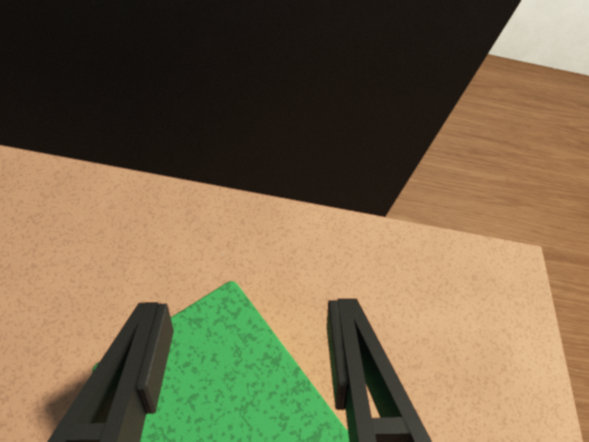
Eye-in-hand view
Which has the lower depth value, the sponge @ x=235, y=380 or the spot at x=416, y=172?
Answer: sponge @ x=235, y=380
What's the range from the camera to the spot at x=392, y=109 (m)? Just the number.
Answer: 0.51
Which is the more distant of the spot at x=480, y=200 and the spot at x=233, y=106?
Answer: spot at x=480, y=200
